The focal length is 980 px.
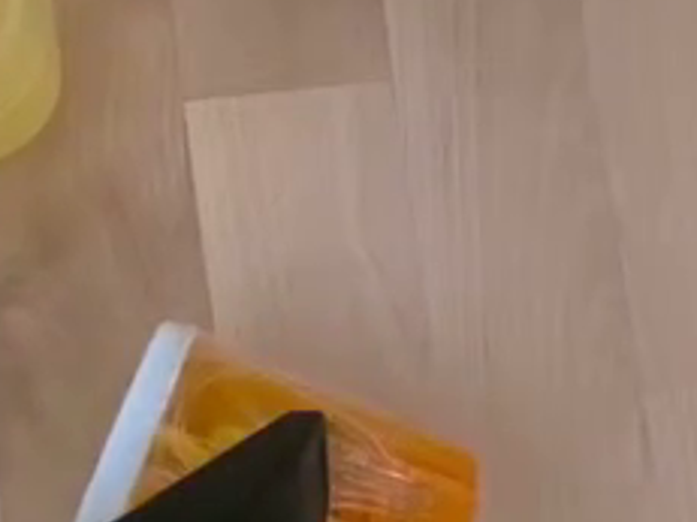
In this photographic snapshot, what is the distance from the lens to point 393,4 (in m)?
0.23

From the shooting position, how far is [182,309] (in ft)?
0.71

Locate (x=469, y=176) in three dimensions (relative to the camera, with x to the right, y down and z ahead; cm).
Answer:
(2.9, -2.0, 22.6)

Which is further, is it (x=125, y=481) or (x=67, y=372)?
(x=67, y=372)

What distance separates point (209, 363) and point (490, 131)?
0.09 meters

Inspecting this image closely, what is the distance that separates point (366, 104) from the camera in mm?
226

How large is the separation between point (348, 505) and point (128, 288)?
7.1 centimetres

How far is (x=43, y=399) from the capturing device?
211mm

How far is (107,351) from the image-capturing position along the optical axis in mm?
214

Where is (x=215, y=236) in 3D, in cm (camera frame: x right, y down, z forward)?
(-2.8, -0.5, 21.9)

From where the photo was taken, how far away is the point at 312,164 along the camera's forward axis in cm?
22.3

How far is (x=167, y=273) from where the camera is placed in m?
0.22

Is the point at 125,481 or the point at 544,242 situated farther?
the point at 544,242

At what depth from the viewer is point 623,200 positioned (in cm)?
22.8

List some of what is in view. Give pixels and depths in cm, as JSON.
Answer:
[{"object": "white cap", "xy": [137, 429], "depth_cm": 16.8}]

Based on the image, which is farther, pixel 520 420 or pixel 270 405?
pixel 520 420

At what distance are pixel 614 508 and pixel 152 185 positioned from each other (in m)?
0.13
